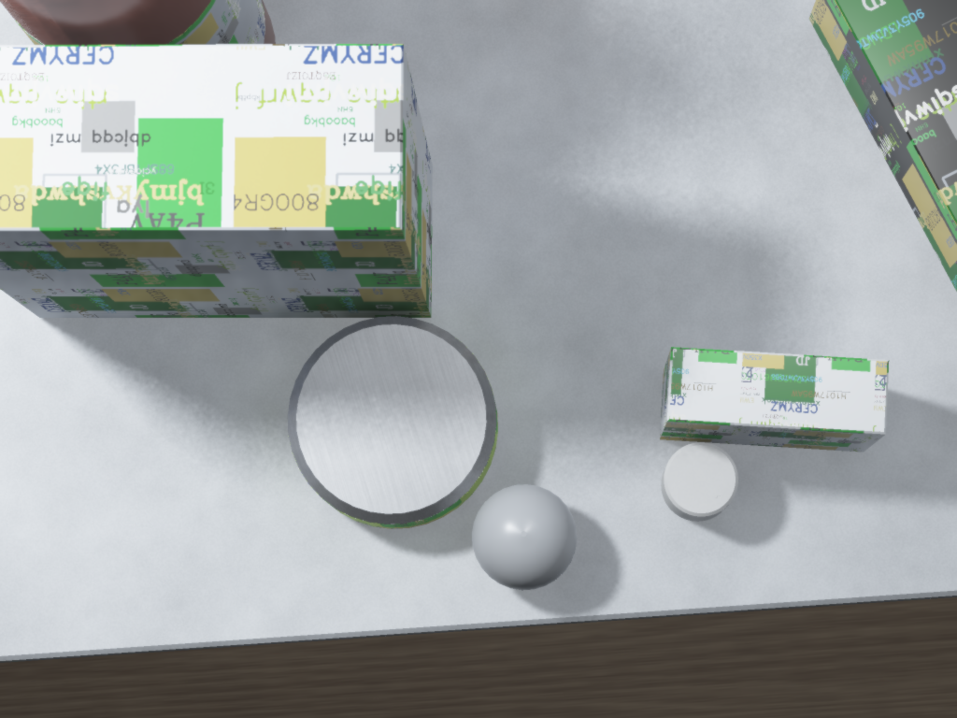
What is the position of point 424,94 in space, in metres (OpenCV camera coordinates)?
(-0.023, -0.112, 1.046)

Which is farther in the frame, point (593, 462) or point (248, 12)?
point (593, 462)

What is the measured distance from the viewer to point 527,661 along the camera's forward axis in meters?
1.855

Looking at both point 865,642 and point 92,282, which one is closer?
point 92,282

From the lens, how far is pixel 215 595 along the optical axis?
1020mm

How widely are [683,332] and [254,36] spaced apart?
8.50 inches

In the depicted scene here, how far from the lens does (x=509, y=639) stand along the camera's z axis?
1858mm

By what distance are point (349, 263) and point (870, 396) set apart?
0.211 m

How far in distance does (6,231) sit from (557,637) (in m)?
1.068

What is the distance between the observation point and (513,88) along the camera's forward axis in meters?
1.046

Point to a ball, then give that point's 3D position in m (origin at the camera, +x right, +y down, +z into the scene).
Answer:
(524, 537), at (0.018, 0.071, 0.977)

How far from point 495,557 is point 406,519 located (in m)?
0.040

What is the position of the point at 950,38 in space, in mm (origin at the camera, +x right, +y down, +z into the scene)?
(189, -128, 982)

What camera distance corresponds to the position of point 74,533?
3.365 ft

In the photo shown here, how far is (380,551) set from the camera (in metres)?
1.021

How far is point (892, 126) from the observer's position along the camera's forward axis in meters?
0.996

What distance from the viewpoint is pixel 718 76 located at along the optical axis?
1043mm

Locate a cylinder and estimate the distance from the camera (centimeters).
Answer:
(699,481), 99.0 centimeters

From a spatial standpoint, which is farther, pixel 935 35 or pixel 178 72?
pixel 935 35
